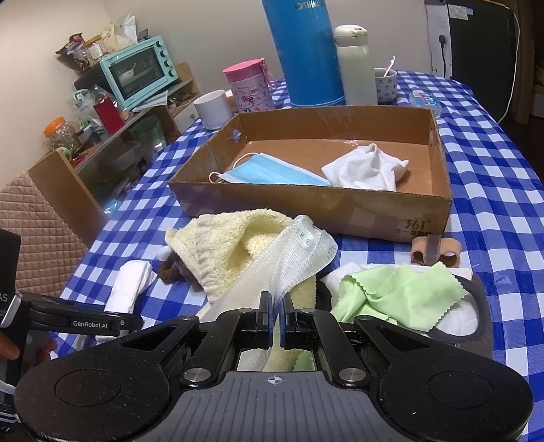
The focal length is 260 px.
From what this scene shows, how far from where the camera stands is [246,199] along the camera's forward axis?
0.293 m

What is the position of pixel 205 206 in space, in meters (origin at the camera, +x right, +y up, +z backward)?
(-0.086, 0.019, -0.337)

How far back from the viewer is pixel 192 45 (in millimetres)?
1116

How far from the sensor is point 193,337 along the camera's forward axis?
0.080 m

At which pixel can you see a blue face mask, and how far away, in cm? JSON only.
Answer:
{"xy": [271, 172], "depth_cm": 39.4}

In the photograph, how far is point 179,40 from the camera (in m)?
1.103

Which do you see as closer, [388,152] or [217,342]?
[217,342]

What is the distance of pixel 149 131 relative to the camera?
1.140 meters

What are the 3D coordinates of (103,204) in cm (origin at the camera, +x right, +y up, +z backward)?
(-70.1, 7.7, -94.2)

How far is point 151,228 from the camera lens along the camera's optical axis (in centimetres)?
38.8

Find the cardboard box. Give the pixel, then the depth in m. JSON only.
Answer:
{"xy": [310, 206], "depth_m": 0.264}

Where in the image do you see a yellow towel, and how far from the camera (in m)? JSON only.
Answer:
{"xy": [232, 238], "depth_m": 0.237}

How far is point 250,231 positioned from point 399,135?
0.293m

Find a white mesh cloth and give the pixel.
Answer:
[289,259]

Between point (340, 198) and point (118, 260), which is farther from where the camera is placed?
point (118, 260)

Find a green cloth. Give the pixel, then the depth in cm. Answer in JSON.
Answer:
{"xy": [395, 291], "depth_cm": 18.8}

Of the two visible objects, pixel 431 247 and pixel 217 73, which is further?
pixel 217 73

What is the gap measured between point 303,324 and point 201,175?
1.113 ft

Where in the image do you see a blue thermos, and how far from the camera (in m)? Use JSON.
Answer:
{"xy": [303, 43], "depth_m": 0.421}

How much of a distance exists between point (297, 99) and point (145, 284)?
0.460 m

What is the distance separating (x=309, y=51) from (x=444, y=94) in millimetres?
357

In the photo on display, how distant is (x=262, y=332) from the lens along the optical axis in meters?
0.088

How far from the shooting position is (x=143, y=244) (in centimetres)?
36.6
